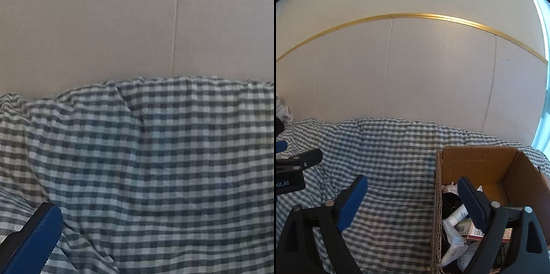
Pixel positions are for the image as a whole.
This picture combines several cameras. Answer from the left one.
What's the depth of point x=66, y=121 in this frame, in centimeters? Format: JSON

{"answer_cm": 38.7}

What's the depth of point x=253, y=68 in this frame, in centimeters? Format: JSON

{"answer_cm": 43.1}

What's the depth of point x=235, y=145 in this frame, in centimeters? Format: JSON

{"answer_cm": 37.6}

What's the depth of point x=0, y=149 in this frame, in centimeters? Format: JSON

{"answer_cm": 37.4}

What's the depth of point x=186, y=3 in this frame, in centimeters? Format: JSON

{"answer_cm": 38.4}

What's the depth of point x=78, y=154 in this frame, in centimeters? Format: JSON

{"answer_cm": 37.8}

